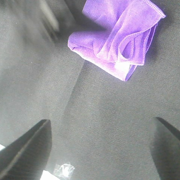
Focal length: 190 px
Question: As seen in the photo, which lies farther from the camera: the spot at x=33, y=46 or the towel seen at x=118, y=37? Reply in plain English.
Answer: Comparing the towel seen at x=118, y=37 and the spot at x=33, y=46, the more distant object is the spot at x=33, y=46.

Question: does the camera sit more than 600 millimetres from the spot at x=164, y=74
Yes or no?
Answer: No

Question: Is it the spot at x=61, y=130 or the spot at x=154, y=83 that's closer to the camera? Reply in plain English.
Answer: In the comparison between the spot at x=61, y=130 and the spot at x=154, y=83, the closer to the camera is the spot at x=154, y=83.

